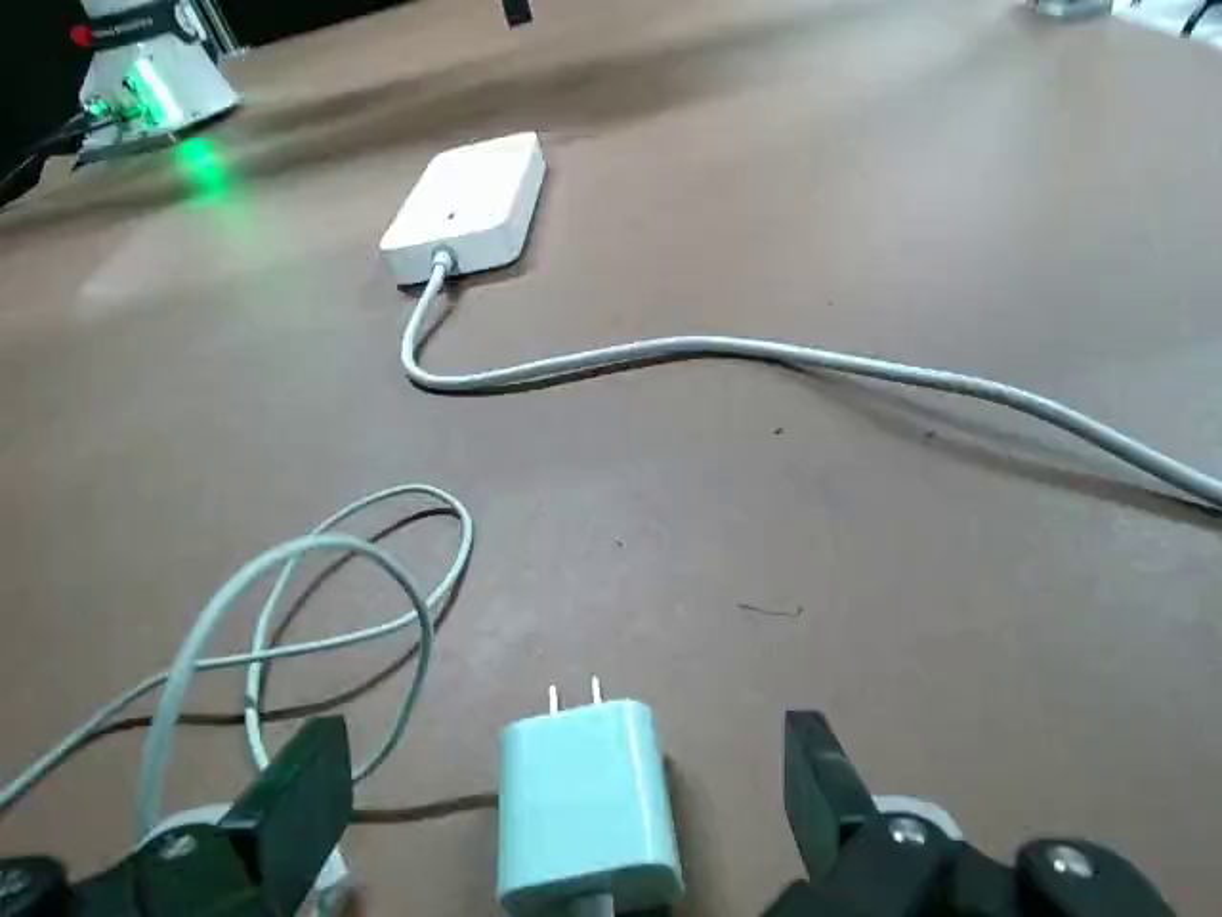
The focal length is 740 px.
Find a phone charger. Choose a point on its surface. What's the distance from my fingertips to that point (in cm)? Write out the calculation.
Where the fingertips would meet: pixel (572, 720), depth ≈ 15.6 cm
Phone charger: pixel (590, 809), depth ≈ 17.5 cm
Ahead = object depth - fingertip depth = 17.5 - 15.6 = 1.9 cm
Right of the fingertips ≈ 0.3 cm
Down from the fingertips ≈ 2.8 cm
Distance = √(ahead² + right² + down²) = √(1.9² + 0.3² + 2.8²) = 3.4 cm
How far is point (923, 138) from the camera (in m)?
0.473
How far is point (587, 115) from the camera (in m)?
0.671
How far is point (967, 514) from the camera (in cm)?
24.5
